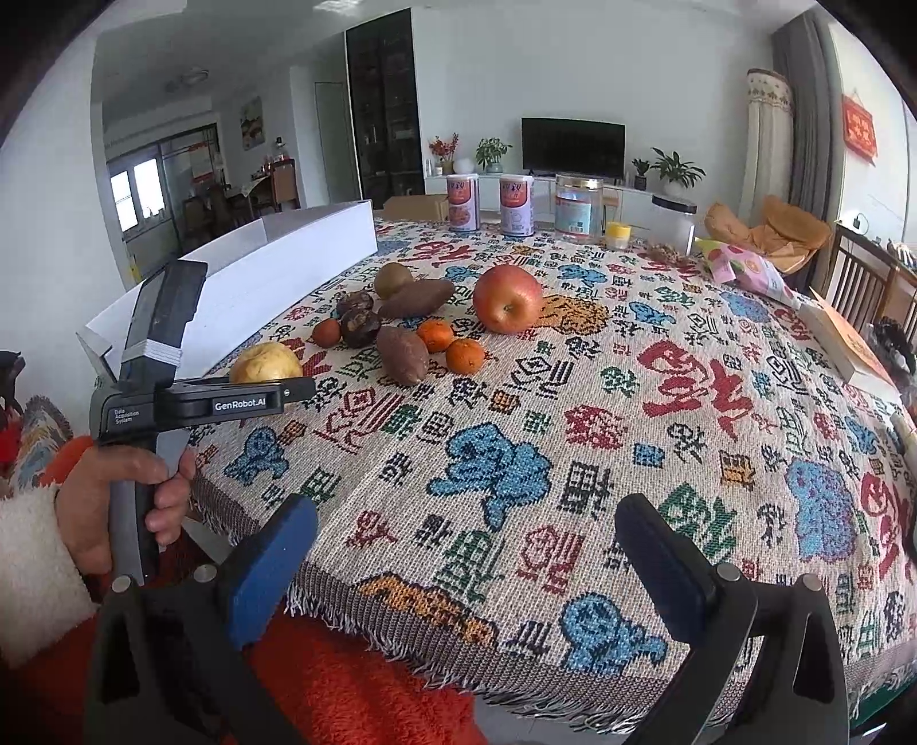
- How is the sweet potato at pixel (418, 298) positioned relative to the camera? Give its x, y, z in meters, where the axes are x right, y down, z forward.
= -0.049, -0.102, 0.365
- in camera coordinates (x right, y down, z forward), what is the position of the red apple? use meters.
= 0.039, -0.090, 0.306
